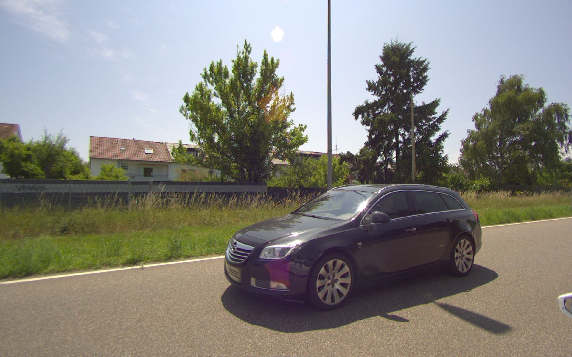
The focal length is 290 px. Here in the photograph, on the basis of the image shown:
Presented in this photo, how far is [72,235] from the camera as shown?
794 cm

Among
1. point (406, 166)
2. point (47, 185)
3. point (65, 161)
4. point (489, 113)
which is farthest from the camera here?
point (489, 113)

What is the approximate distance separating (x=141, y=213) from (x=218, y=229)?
2700mm

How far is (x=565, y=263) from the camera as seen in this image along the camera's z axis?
219 inches

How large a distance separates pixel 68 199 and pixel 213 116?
9.23m

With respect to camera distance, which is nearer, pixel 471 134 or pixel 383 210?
pixel 383 210

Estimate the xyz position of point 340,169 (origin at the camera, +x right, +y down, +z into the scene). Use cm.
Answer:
(661, -135, 3681)

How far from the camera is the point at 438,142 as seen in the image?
2941 cm

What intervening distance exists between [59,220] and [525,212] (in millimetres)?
18501

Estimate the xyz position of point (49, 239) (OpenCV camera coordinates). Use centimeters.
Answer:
(-586, 140, 721)

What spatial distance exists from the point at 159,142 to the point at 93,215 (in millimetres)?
42971

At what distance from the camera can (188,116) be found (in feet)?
64.9

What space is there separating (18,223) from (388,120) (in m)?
27.7

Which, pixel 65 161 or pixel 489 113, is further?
pixel 489 113

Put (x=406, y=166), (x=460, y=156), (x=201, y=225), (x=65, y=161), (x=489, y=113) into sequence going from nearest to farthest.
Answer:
(x=201, y=225) < (x=65, y=161) < (x=406, y=166) < (x=489, y=113) < (x=460, y=156)

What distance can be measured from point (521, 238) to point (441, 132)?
24.4 metres

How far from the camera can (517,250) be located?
654 cm

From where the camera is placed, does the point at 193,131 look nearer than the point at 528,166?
Yes

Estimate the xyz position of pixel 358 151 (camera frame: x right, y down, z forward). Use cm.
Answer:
(853, -341, 3544)

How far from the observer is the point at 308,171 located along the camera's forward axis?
75.4ft

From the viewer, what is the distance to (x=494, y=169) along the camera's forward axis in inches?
1372

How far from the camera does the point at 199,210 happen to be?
34.3 feet

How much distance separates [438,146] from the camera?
29.6 metres
